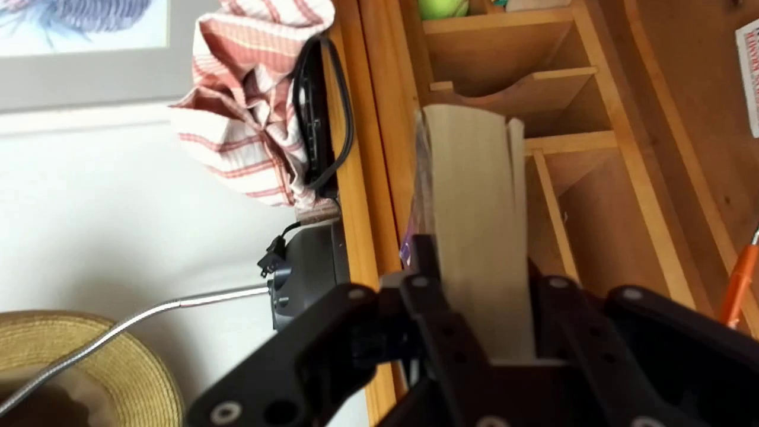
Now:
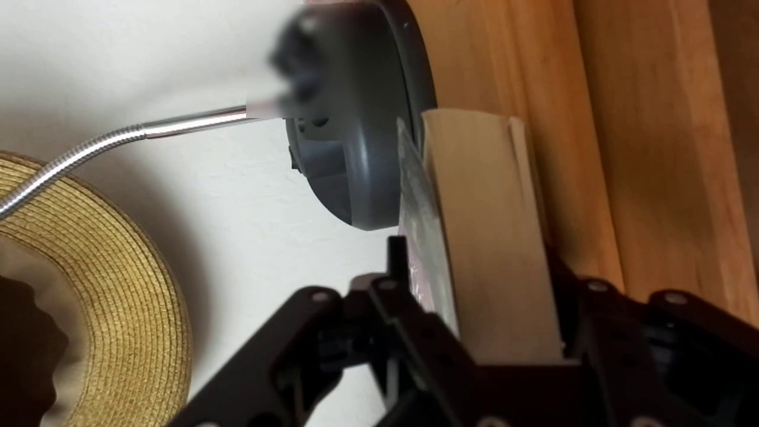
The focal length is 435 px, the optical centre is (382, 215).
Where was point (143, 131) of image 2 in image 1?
[179, 303]
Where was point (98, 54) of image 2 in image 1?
[164, 244]
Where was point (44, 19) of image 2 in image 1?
[135, 222]
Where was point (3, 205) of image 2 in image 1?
[85, 350]
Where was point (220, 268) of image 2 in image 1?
hidden
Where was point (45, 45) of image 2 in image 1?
[132, 239]
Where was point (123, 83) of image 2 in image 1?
[176, 263]
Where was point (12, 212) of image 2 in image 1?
[89, 354]
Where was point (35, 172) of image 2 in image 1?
[109, 328]
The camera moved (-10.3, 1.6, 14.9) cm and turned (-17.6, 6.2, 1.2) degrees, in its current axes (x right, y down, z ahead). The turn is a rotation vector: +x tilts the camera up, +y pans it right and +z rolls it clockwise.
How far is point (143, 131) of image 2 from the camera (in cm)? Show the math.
Same point in image 1: (179, 303)
Lens distortion: small
With the camera's turn undone = (179, 303) rotated by (17.6, -6.2, -1.2) degrees = (123, 174)
Shift in y = 174 - 131 = 43 px
Pixels from centre = 174 - 215 = -41 px
Depth = (focal length × move down - pixels from centre × move ahead) / shift = (435 × 1.6 - (-41) × 14.9) / 43 = (696 - (-610.9)) / 43 = 1306.9 / 43 = 30.4 cm
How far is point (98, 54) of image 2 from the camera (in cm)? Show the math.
Same point in image 1: (164, 244)
Lens distortion: small
With the camera's turn undone = (164, 244) rotated by (17.6, -6.2, -1.2) degrees = (94, 111)
Shift in y = 111 - 54 = 57 px
Pixels from centre = 111 - 215 = -104 px
Depth = (focal length × move down - pixels from centre × move ahead) / shift = (435 × 1.6 - (-104) × 14.9) / 57 = (696 - (-1549.6)) / 57 = 2245.6 / 57 = 39.4 cm
